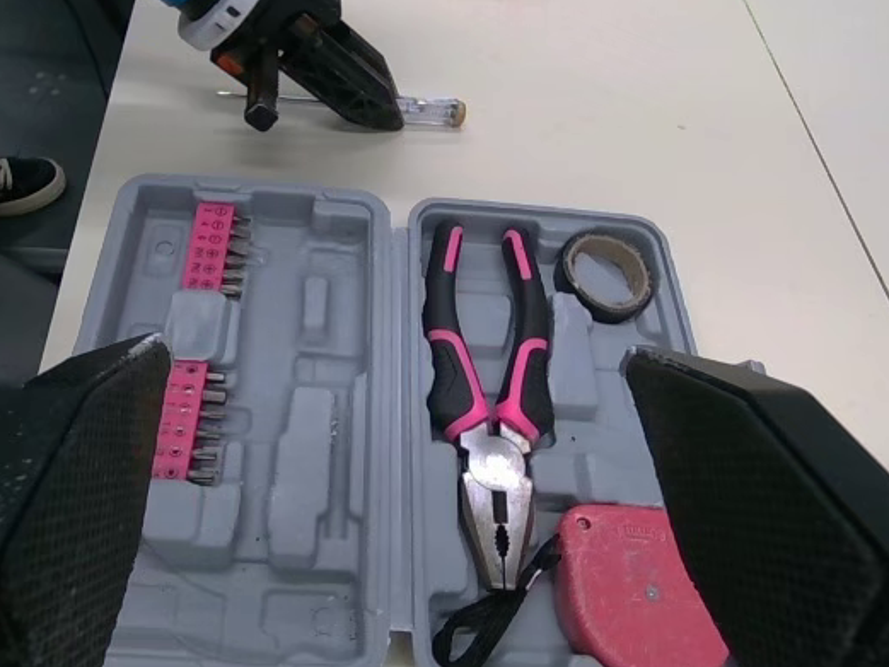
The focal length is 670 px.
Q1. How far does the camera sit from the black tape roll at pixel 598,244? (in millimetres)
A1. 304

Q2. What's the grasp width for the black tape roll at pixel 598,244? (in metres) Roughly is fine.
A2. 0.04

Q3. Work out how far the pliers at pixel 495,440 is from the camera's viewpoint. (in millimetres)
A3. 250

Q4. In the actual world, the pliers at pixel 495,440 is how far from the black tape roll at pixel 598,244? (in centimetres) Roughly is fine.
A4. 11

